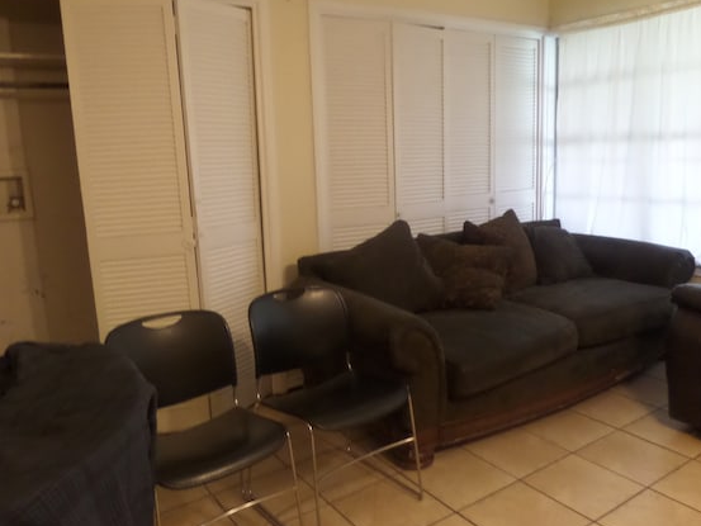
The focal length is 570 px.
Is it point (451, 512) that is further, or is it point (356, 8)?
point (356, 8)

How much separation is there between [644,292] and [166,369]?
273 cm

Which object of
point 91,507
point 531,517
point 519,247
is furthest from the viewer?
point 519,247

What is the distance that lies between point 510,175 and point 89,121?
292 cm

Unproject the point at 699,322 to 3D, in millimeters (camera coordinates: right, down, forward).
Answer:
(1637, 279, 2655)

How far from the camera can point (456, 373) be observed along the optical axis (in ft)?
8.23

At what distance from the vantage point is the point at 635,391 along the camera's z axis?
327 centimetres

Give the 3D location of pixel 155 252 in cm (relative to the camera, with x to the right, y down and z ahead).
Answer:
(-96, -5, 284)

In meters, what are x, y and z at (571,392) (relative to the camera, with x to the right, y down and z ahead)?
(1.17, 0.69, 3.03)

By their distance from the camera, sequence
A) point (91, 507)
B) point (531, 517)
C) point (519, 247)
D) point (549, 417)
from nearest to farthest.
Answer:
point (91, 507) → point (531, 517) → point (549, 417) → point (519, 247)

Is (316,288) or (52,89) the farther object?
(52,89)

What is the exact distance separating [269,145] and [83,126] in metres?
0.95

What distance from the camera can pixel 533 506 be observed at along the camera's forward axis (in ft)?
7.46

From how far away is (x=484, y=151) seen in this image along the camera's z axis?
411cm

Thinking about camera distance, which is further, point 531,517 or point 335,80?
point 335,80

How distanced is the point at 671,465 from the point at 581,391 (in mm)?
637

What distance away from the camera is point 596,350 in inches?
121

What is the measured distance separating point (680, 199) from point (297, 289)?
2.69 metres

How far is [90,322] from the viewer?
348 cm

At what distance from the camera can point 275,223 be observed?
10.7 feet

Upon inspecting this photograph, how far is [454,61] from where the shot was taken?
151 inches

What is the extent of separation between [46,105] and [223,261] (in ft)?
4.41

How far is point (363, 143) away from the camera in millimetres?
3536
